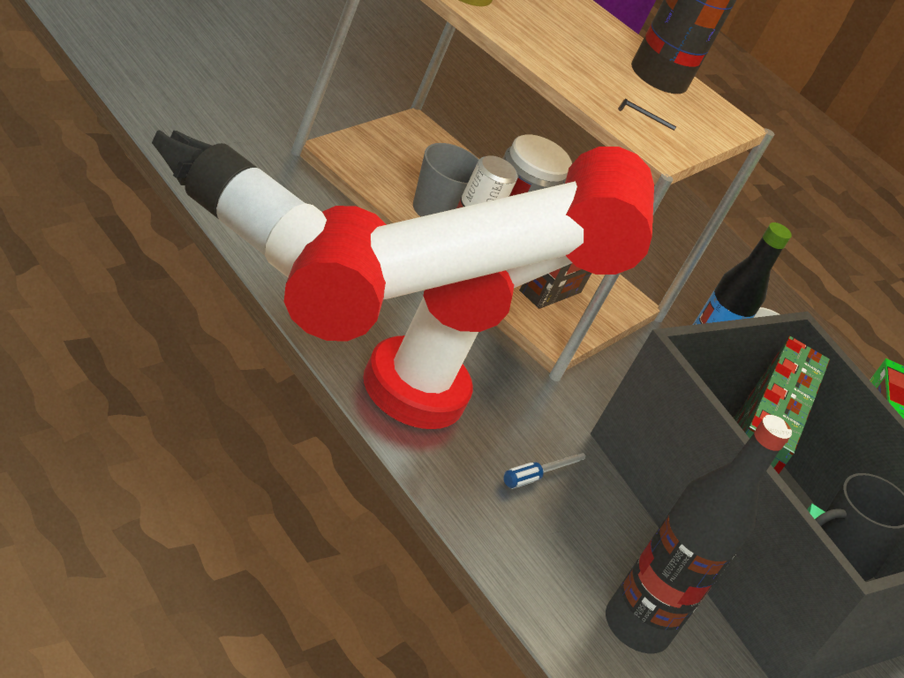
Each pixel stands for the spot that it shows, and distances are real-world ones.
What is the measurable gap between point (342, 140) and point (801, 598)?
2.883ft

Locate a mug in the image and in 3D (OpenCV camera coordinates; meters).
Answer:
[861, 531], at (0.430, 0.202, 1.613)

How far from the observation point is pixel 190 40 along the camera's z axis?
7.011 ft

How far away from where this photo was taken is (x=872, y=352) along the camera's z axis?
3386 mm

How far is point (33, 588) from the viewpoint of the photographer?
2.106m

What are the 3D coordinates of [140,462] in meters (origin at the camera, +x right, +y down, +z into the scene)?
(-0.477, 0.189, 2.351)

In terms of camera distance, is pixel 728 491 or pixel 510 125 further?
pixel 510 125

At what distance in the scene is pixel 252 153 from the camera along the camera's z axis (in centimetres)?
198.9

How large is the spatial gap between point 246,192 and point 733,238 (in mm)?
989

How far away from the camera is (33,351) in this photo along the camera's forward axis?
2441 millimetres

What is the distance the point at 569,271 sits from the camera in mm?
1920

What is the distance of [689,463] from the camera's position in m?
1.685

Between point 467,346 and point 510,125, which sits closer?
point 467,346

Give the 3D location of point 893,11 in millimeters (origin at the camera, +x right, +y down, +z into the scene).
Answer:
(1159, -858, 4028)

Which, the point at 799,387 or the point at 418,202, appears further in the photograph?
the point at 418,202

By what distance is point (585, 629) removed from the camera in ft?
5.161

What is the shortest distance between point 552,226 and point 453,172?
1.680 feet

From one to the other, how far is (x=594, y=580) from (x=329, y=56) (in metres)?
0.745

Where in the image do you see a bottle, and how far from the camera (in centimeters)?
(694, 546), 148.4 centimeters
